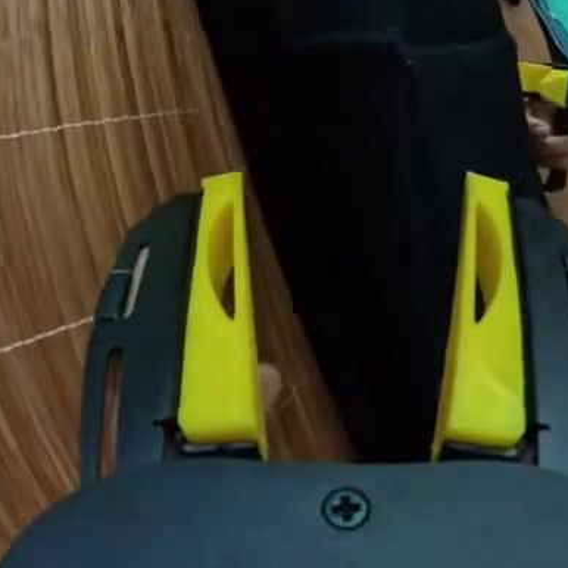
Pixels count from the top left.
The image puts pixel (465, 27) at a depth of 19.3 centimetres.
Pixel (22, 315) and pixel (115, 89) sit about 9.2 centimetres from each other.
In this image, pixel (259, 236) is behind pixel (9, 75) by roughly 6.8 centimetres.
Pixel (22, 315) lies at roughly 13.0 centimetres from the camera.
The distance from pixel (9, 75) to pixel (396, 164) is 14.9 centimetres.
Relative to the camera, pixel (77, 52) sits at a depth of 13.6 centimetres.
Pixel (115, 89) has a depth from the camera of 14.7 centimetres.
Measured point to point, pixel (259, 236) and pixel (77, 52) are 11.1 centimetres apart.
